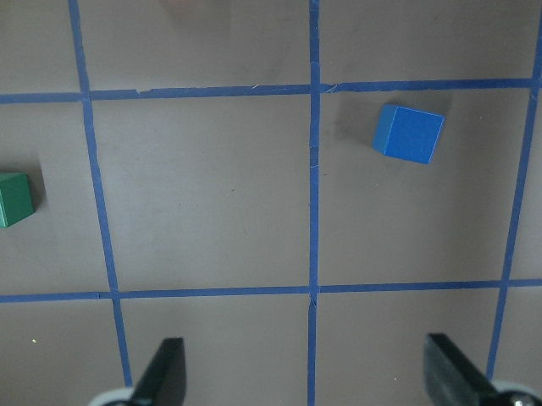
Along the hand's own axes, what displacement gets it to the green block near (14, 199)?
left by 29.1 centimetres / up by 3.2 centimetres / forward by 26.7 centimetres
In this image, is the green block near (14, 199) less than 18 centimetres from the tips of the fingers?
no
